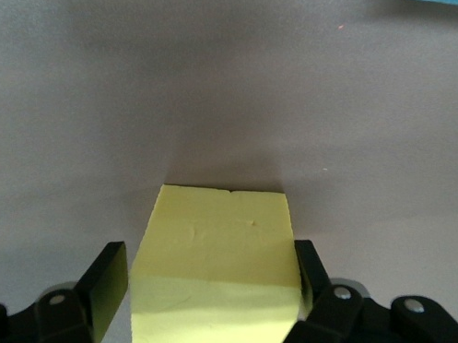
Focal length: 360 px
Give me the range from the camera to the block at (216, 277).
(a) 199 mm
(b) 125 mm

b

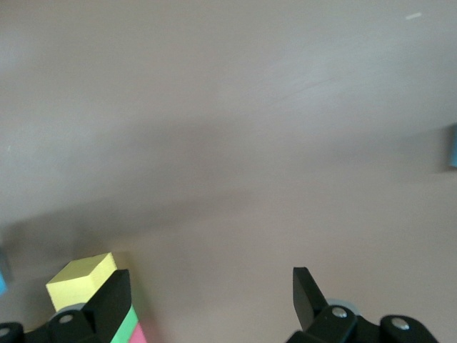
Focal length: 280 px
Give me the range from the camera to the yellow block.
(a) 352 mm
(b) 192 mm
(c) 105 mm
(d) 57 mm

a

